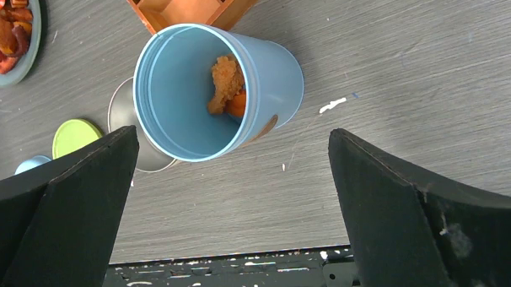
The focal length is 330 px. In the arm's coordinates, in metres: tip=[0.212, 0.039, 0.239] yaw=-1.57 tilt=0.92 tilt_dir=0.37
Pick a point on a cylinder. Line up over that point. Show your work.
Cylinder: pixel (271, 78)
Spot straight below the gripper: (325, 104)
Offset right in the image ~ -0.024 m
Offset up in the image ~ 0.026 m
Image right, in the arm's axes = (cos(yaw), sin(yaw)) = (cos(-1.57), sin(-1.57)) = (0.001, -1.000)
Image up, in the arm's axes = (-sin(yaw), cos(yaw)) = (1.000, 0.001)
Move = offset right * image right + offset up * image up = -0.024 * (0.001, -1.000) + 0.026 * (1.000, 0.001) = (0.026, 0.024) m
Target = tip + move = (0.212, 0.039) + (0.026, 0.024) = (0.238, 0.063) m
Length of the move = sqrt(0.026**2 + 0.024**2) = 0.035 m
Lined up before moving (within 0.02 m)? 0.035 >= 0.02, so no
